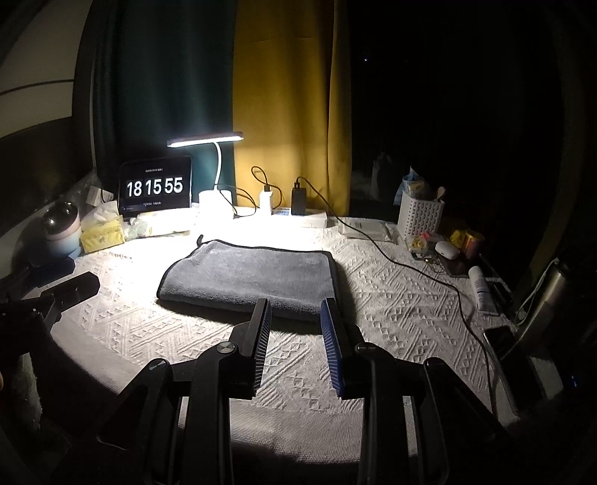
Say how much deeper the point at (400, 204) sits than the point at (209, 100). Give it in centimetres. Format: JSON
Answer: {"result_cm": 10.2}
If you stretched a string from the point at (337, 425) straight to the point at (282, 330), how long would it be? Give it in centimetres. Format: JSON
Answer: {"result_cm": 15.5}
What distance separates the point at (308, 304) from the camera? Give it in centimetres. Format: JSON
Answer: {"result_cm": 31.9}
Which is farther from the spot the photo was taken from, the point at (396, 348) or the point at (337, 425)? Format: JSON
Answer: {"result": "point at (396, 348)"}
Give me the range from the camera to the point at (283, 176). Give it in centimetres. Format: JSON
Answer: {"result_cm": 61.2}
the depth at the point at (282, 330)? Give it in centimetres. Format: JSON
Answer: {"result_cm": 30.4}
